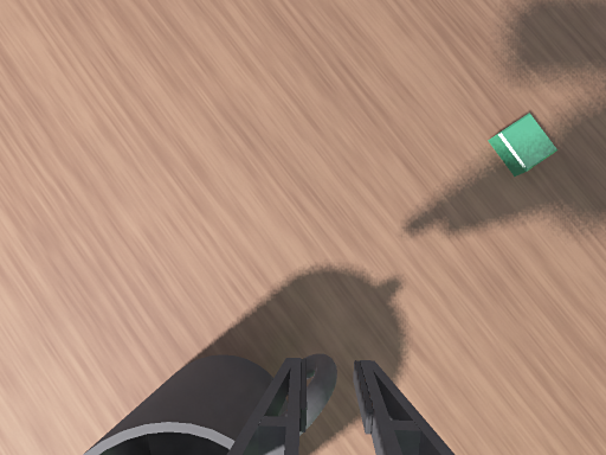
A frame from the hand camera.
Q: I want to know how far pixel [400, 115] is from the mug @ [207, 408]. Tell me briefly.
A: Approximately 20.2cm.
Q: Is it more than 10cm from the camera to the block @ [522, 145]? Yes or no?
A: yes
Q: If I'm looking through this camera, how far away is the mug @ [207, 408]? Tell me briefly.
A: Looks like 12.5cm.
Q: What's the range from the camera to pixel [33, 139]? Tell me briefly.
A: Its depth is about 21.4cm.
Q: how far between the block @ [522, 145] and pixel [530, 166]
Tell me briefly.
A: Best guess: 1.5cm.
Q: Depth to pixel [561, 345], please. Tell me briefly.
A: About 21.1cm from the camera.
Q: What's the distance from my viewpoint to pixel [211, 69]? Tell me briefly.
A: About 22.6cm.
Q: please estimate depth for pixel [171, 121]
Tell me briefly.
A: Close to 22.0cm.
